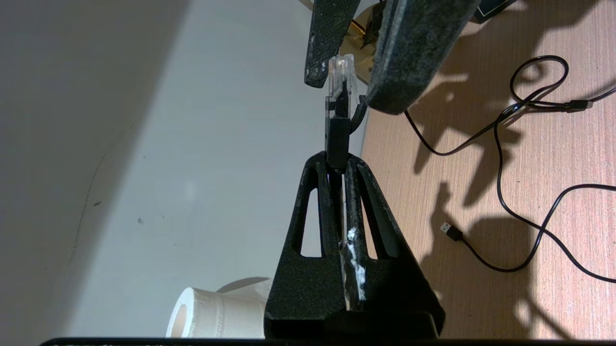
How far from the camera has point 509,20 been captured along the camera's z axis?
1.497ft

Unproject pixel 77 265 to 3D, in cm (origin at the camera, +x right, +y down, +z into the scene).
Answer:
(-24.9, 9.3, 33.5)

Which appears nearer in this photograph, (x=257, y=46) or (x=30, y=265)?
(x=30, y=265)

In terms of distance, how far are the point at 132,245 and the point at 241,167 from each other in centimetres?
17.2

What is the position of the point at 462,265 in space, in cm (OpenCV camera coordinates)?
(18.9, 10.6, 38.6)

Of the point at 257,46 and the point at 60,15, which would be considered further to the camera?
the point at 257,46

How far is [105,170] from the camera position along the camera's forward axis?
0.360 m

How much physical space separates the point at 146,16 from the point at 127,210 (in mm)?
251

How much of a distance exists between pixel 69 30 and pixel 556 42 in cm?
58.9

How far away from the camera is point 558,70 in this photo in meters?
0.382

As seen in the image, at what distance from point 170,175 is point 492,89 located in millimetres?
453

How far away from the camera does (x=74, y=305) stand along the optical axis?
0.330 metres

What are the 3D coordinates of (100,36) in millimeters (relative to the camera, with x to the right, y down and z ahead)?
(-249, -170, 371)

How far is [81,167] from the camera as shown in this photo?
0.347 meters

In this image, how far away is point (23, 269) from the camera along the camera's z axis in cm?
31.0

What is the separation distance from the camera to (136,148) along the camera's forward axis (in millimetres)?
381

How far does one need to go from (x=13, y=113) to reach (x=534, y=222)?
0.563 m

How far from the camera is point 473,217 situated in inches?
15.62

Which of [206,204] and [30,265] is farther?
[206,204]

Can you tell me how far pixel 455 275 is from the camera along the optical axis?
0.389 meters

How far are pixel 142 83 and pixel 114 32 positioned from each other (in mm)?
66
